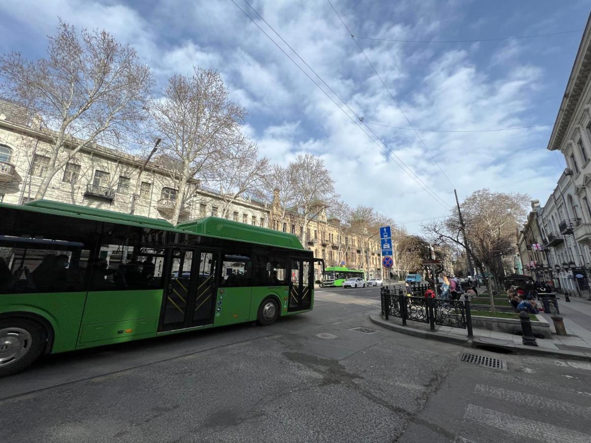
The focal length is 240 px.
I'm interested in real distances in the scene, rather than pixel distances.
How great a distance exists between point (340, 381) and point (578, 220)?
26.8 metres

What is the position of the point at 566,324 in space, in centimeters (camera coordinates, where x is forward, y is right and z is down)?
(927, 1032, 393)

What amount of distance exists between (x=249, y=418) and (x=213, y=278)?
14.9ft

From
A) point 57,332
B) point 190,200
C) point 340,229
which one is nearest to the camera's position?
point 57,332

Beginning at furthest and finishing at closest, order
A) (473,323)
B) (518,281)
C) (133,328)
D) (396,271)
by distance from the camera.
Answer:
(396,271) → (518,281) → (473,323) → (133,328)

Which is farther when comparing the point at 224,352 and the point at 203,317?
the point at 203,317

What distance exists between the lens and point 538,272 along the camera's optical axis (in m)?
37.9

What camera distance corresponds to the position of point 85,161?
21.5 metres

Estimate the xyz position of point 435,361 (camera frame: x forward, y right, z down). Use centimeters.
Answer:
(552, 317, 316)

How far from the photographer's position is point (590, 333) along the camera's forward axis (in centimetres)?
760

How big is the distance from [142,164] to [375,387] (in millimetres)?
27316

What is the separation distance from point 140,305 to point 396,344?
6657 millimetres

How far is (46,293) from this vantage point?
4.55 metres

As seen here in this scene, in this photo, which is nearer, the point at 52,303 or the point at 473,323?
the point at 52,303

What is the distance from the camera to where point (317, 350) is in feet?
19.6

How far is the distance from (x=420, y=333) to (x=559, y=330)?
159 inches

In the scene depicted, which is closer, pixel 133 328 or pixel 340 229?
pixel 133 328

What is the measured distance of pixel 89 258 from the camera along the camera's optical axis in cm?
511

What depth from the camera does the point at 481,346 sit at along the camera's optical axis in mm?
6641

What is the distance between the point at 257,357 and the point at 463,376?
13.4 ft

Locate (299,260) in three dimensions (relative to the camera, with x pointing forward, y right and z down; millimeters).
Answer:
(9859, 150, 1566)

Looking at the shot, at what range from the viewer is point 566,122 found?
1858 cm

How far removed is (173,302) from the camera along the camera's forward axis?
20.6 ft
